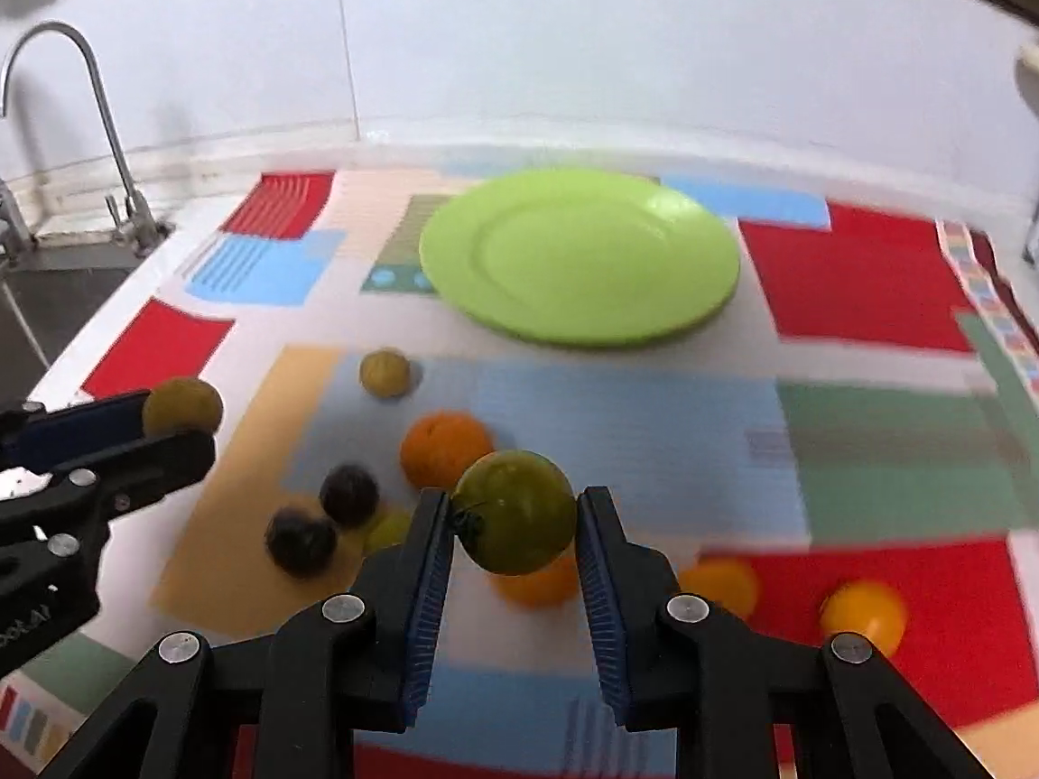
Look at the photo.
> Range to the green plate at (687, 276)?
Somewhere near 35.2 cm.
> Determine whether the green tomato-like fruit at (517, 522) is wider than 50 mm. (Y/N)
N
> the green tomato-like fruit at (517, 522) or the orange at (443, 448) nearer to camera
That's the green tomato-like fruit.
